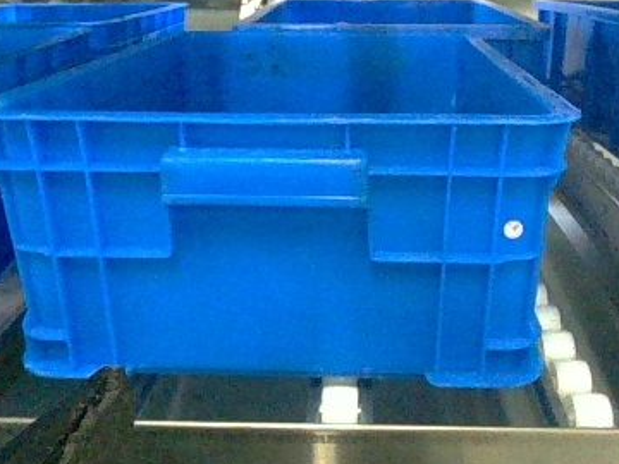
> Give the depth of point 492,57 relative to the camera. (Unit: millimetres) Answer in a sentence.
I'd estimate 571mm.
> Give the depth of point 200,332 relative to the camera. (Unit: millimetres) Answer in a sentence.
I'd estimate 406mm.
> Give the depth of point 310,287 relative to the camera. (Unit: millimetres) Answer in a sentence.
I'd estimate 388mm.
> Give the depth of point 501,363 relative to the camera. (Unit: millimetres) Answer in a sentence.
I'd estimate 400mm.
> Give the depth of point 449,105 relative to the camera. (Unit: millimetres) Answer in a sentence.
I'd estimate 778mm.
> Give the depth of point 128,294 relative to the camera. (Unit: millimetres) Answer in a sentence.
I'd estimate 400mm.
